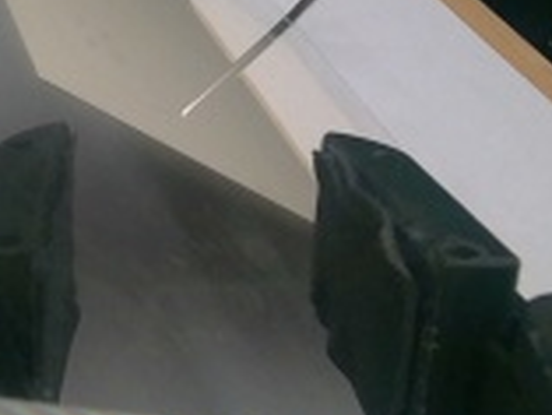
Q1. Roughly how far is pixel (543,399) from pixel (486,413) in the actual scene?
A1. 1.3 cm

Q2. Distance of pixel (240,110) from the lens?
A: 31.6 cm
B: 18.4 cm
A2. A

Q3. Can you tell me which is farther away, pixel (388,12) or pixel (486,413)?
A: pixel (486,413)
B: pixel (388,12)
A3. B

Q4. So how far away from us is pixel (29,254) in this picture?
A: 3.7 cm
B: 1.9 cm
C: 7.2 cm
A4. C

